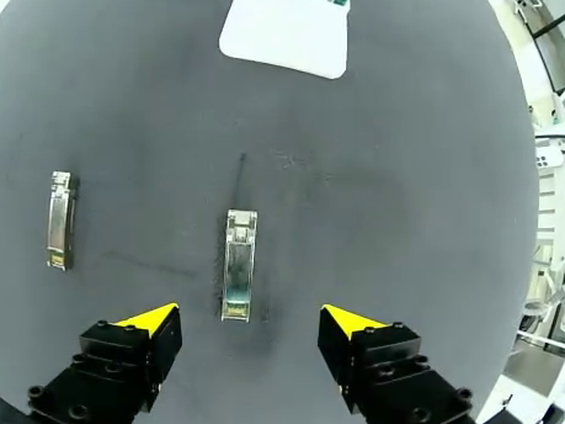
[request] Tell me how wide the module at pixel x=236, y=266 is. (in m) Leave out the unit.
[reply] 0.016
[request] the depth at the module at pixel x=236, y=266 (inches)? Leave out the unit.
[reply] 5.2
